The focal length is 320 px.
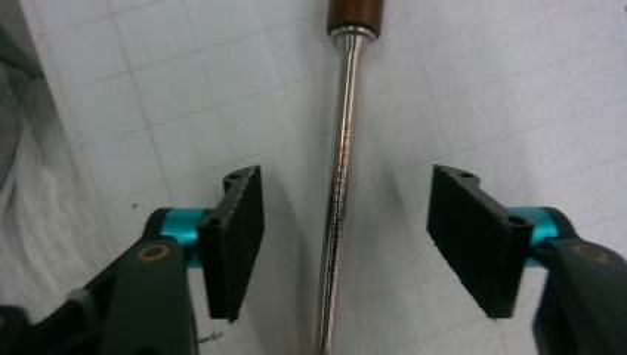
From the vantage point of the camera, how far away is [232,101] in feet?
0.354

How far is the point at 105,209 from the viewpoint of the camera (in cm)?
10.7

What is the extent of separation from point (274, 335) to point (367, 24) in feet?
0.345

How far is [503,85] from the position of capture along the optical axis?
4.37 inches

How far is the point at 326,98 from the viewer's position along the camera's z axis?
0.109 metres

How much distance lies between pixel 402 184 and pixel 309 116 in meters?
0.040

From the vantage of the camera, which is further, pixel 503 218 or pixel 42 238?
pixel 42 238

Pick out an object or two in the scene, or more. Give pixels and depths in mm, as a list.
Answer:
- shaft (340, 200): 102 mm

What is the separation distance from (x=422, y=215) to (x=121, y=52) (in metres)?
0.115

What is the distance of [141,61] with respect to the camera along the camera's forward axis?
106mm

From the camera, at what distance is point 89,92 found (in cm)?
10.6

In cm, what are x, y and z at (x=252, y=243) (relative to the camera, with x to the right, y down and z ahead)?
(-1.6, 1.7, 8.2)

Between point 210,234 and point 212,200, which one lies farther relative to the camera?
point 212,200

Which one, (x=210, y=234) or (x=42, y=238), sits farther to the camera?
(x=42, y=238)

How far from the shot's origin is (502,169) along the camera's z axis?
11.2 centimetres

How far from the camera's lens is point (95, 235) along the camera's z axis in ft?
0.589

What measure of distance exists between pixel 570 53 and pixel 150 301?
0.475ft

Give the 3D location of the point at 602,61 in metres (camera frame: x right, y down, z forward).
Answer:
(0.101, -0.040, 0.112)
